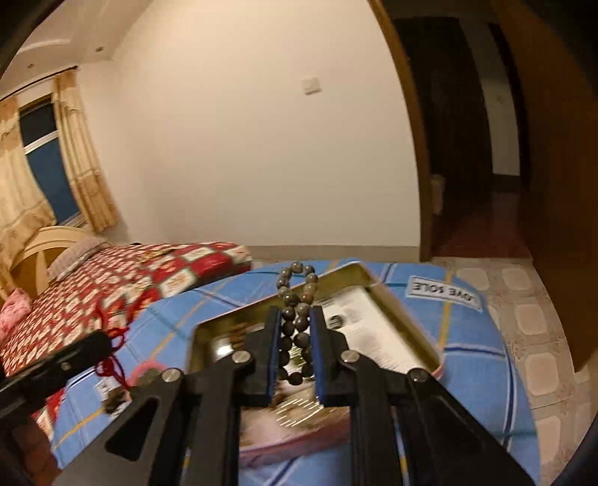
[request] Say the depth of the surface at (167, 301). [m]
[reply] 0.340 m
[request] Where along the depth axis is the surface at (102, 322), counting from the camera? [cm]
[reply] 35.4 cm
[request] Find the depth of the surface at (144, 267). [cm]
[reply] 57.2 cm
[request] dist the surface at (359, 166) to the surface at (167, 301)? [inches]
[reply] 41.5 in
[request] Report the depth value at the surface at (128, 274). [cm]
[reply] 58.8 cm
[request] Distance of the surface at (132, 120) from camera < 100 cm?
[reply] no
